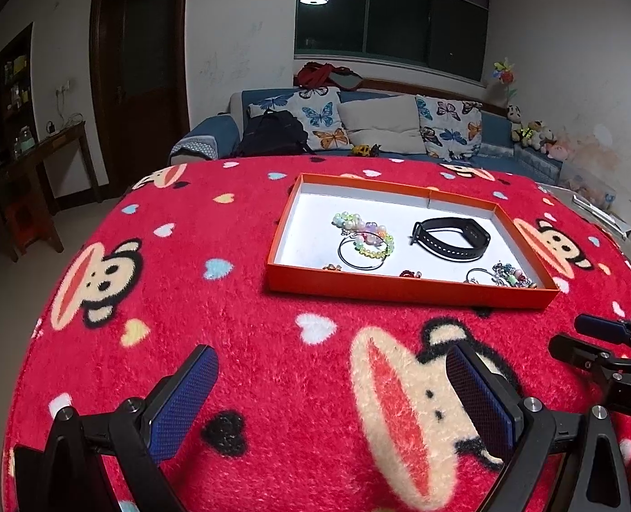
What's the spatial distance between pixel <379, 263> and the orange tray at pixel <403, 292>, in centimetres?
5.3 cm or so.

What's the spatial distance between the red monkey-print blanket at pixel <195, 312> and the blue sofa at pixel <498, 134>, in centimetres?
254.7 cm or so.

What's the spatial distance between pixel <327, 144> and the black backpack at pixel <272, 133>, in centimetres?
35.7 cm or so.

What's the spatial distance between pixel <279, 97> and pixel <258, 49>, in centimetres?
46.2 cm or so.

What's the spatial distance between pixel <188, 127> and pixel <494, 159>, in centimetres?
240.3 cm or so.

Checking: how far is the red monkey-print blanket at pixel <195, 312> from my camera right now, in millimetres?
It's 219 mm away.

